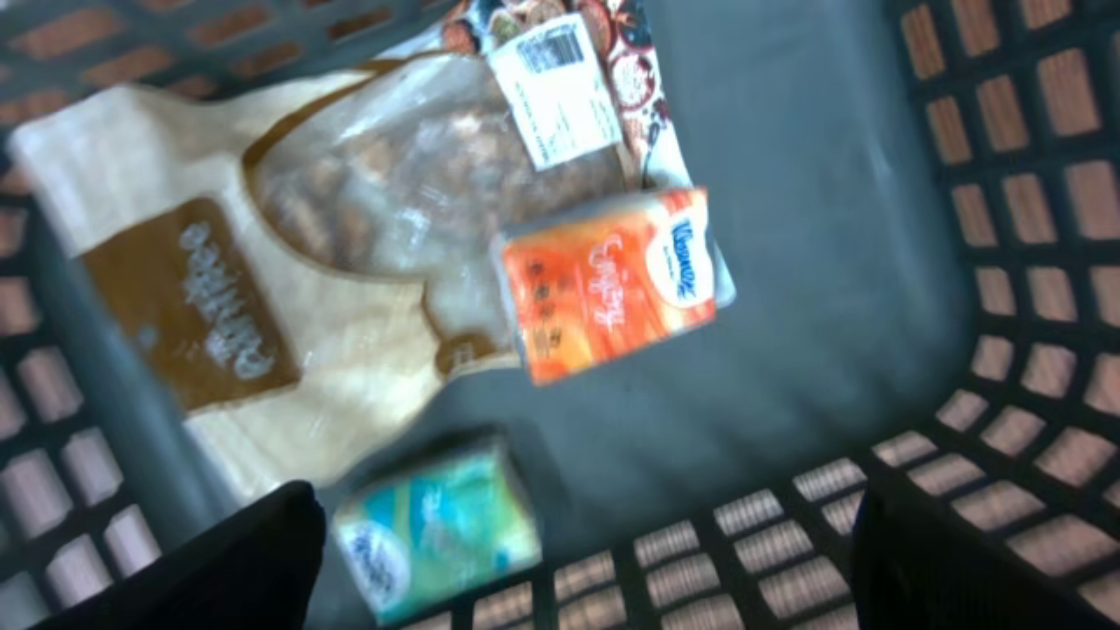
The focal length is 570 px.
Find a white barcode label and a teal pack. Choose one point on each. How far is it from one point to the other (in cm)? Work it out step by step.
White barcode label: at (546, 63), depth ≈ 20.6 cm
Teal pack: at (438, 527), depth ≈ 22.6 cm
Gap across the image ≈ 18.1 cm
Depth gap = 22.6 - 20.6 = 2.0 cm
Straight-line distance = sqrt(gap across the image^2 + depth gap^2) = sqrt(18.1^2 + 2.0^2) = 18.2 cm
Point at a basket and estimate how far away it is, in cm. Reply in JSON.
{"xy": [896, 123], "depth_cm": 24.0}
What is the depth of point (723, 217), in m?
0.246
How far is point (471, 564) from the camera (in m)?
0.229
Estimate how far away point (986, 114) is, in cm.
20.5
